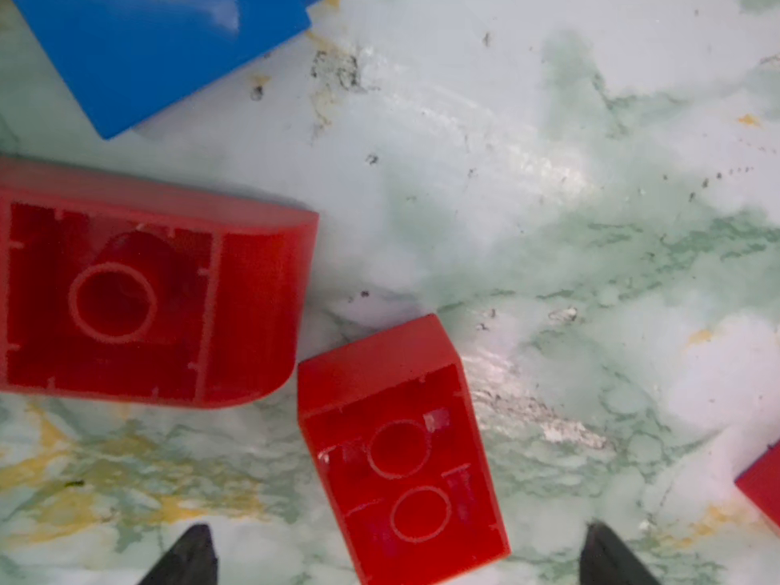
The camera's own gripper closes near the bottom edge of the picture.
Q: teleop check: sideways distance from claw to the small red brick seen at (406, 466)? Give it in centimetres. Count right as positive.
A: 0.4
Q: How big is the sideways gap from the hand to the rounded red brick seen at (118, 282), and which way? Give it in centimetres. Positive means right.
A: -4.6
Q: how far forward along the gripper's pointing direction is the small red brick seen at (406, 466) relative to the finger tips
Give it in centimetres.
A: 1.8
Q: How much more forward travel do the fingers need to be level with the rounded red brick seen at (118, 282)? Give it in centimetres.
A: 1.9
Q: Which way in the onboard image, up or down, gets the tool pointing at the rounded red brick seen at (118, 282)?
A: up
